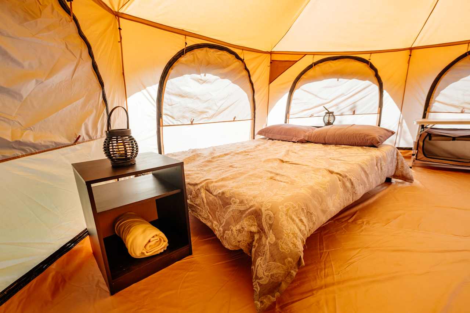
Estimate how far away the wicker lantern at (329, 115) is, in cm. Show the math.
Edges: (325, 106), (325, 125)
Physical size ≈ 30.9 cm
Size in the image = 125 - 106 = 19 px
Focal length ≈ 210 px
Depth = focal length × physical size / size in the image = 210 × 30.9 / 19 = 341.5 cm
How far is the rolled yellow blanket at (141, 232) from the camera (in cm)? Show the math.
Edges: (126, 213), (154, 255)
Physical size ≈ 29.1 cm
Size in the image = √((154 - 126)² + (255 - 213)²) = 50 px
Depth = focal length × physical size / size in the image = 210 × 29.1 / 50 = 122.2 cm
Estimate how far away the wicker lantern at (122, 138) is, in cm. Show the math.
Edges: (112, 108), (130, 165)
Physical size ≈ 31.7 cm
Size in the image = √((130 - 112)² + (165 - 108)²) = 60 px
Depth = focal length × physical size / size in the image = 210 × 31.7 / 60 = 111.0 cm
